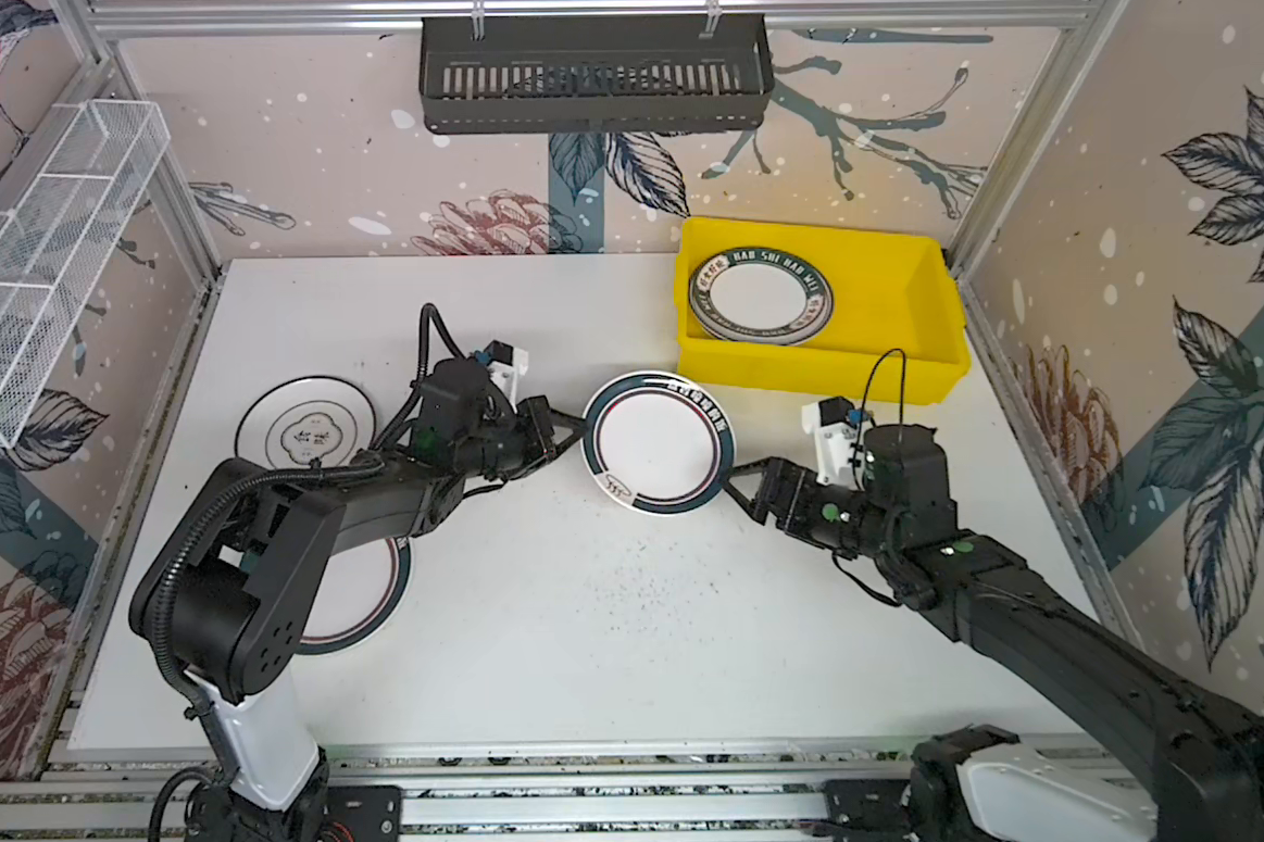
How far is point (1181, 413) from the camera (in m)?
0.833
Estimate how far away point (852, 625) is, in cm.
87.9
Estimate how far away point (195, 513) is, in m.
0.516
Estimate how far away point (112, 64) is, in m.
1.000
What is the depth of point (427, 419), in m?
0.759
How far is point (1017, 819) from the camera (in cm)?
59.1
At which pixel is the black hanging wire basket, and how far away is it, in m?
(507, 77), 1.104 m
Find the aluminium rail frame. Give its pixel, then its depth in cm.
(471, 818), 75.6 cm
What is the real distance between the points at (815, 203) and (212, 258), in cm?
96.1
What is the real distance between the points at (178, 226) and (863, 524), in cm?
103.2
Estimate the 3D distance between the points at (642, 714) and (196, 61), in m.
0.960
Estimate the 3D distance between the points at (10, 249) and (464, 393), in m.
0.478
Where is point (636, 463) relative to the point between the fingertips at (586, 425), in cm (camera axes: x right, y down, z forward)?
5.8, 4.4, 0.0
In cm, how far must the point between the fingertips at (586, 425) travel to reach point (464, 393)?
21.2
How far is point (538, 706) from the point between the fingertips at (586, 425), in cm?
30.2
